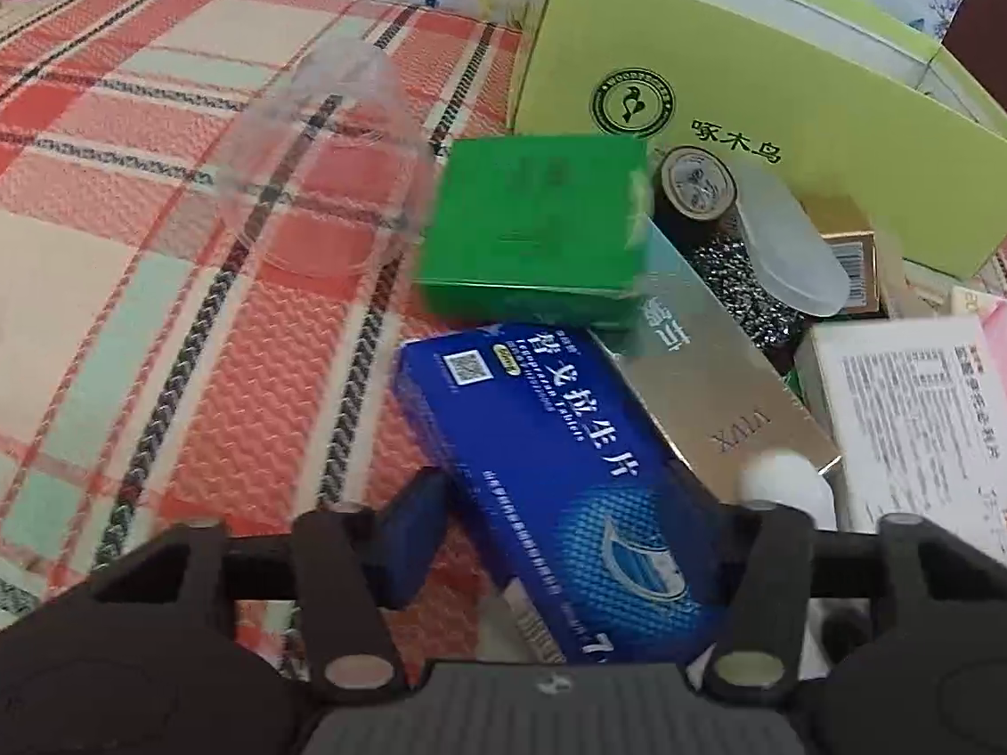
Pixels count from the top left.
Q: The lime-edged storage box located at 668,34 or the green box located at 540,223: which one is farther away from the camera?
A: lime-edged storage box
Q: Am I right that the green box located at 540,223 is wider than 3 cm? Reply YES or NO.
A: YES.
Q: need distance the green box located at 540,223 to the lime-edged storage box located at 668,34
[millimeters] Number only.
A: 116
